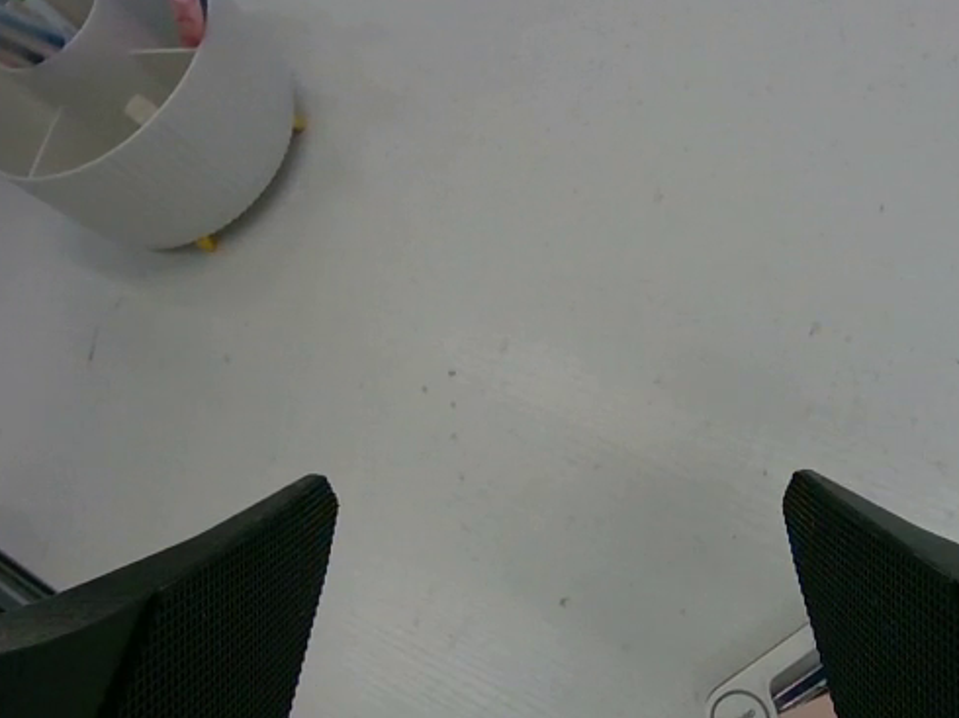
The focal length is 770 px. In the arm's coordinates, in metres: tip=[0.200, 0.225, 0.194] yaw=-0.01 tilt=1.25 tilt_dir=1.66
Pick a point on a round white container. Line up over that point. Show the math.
Round white container: pixel (161, 149)
Spot straight below the gripper: (691, 580)
Error right in the picture ≈ -0.232 m
Error up in the picture ≈ 0.202 m
Picture right, in the arm's axes = (cos(yaw), sin(yaw)) = (cos(-0.01), sin(-0.01)) = (1.000, -0.010)
Picture up, in the arm's axes = (-sin(yaw), cos(yaw)) = (0.010, 1.000)
Move = error right * picture right + error up * picture up = -0.232 * (1.000, -0.010) + 0.202 * (0.010, 1.000) = (-0.230, 0.204) m
Goal = tip + move = (0.200, 0.225) + (-0.230, 0.204) = (-0.030, 0.429) m
Length of the move = sqrt((-0.230)^2 + 0.204^2) = 0.307 m
Lined up before moving (within 0.02 m)? 0.307 >= 0.02, so no
